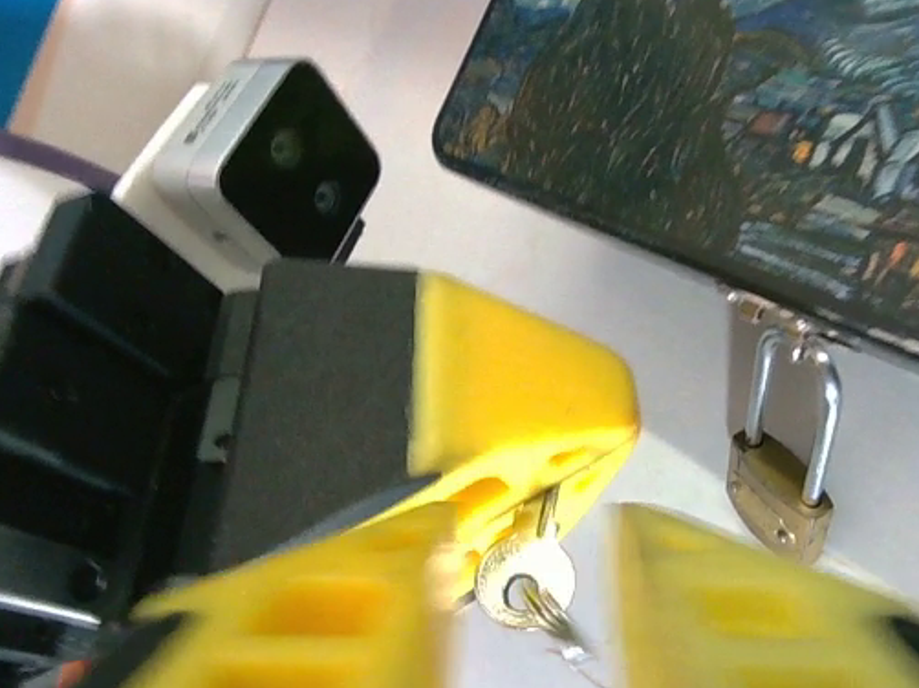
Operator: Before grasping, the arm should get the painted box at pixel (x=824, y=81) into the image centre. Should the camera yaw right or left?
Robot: right
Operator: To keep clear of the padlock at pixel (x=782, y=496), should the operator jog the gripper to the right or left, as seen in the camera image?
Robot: left
